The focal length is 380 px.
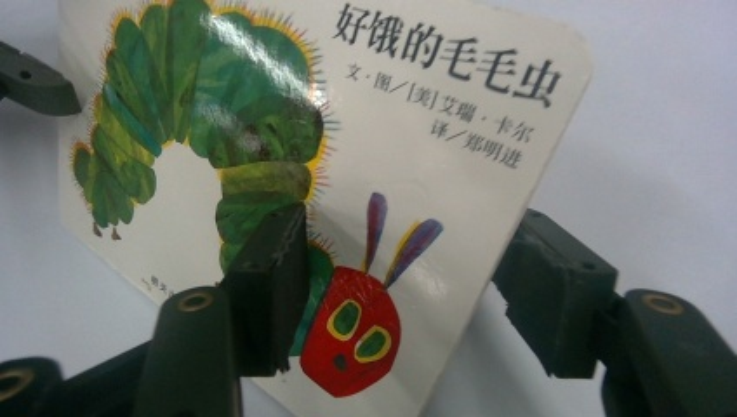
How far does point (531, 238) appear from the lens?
0.081m

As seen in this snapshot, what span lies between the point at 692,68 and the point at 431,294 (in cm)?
16.1

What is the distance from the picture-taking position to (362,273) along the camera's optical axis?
9.4cm

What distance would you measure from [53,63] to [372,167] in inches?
11.56

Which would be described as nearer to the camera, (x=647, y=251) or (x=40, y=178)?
(x=647, y=251)

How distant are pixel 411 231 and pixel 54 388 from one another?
66 mm

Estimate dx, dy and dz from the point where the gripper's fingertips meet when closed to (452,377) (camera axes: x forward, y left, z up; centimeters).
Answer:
(1.4, -2.0, -4.9)

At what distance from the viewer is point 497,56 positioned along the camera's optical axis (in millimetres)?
82

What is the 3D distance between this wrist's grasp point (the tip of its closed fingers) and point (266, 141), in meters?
0.049

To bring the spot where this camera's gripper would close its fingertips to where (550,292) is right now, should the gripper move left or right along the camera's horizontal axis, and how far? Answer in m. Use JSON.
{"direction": "right", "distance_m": 0.027}

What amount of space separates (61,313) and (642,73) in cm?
27.8

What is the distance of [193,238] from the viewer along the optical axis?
0.129 m

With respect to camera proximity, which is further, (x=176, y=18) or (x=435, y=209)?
(x=176, y=18)

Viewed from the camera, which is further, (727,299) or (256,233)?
(727,299)

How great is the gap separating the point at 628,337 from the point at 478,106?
0.177ft

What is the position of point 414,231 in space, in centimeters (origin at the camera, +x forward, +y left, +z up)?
(8.1, -1.0, -0.5)

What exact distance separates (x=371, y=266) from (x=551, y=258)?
0.039 metres

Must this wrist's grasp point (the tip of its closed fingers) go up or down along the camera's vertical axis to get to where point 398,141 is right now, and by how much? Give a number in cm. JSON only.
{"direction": "up", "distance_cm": 2.3}

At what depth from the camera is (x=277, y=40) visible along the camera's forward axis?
10.9 centimetres

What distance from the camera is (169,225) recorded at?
0.139 metres

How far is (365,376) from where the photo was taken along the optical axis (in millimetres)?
90

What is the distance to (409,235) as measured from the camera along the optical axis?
81 mm

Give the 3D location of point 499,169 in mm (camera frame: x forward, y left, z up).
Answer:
(79, -28, 8)

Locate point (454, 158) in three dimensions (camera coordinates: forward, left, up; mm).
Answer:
(90, -21, 12)

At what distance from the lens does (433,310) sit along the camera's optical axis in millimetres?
81

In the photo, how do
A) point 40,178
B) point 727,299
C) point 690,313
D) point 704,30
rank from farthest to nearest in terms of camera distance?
point 40,178, point 704,30, point 727,299, point 690,313

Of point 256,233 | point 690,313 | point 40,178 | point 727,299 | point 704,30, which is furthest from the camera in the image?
point 40,178
